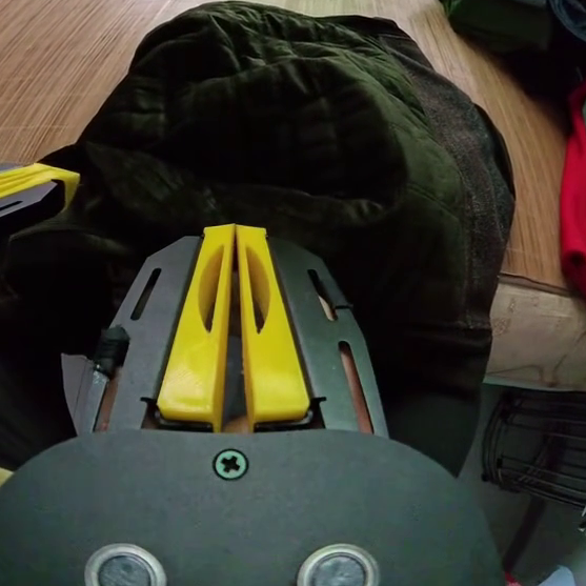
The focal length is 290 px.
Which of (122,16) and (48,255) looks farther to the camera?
(122,16)

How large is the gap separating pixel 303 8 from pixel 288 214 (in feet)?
1.401

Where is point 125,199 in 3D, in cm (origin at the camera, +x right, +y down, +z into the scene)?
(-12.9, -7.0, 19.3)

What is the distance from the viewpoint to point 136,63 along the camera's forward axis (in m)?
0.227

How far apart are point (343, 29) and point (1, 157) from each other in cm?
50.8

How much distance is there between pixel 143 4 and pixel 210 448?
2.078ft

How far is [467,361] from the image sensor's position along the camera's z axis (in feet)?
0.762

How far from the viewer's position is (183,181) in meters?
0.208

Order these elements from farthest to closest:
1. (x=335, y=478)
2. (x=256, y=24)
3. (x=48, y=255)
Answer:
(x=256, y=24)
(x=48, y=255)
(x=335, y=478)

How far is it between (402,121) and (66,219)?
0.933 ft

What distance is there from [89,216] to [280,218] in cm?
15.7

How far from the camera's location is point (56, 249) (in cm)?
18.4

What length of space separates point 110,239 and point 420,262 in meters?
0.233

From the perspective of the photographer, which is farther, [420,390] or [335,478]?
[420,390]

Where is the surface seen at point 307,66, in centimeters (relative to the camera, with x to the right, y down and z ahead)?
(2.1, -18.8, 20.1)

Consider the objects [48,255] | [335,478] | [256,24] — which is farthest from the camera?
[256,24]

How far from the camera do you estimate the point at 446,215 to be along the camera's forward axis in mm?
196

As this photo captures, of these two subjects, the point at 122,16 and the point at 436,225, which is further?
the point at 122,16

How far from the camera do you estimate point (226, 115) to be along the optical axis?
205 millimetres

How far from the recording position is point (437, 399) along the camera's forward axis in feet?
0.748

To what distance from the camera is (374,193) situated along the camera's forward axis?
185 millimetres

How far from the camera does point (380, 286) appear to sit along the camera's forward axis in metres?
0.197

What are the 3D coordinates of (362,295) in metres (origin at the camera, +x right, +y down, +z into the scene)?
(0.047, 0.002, 0.199)
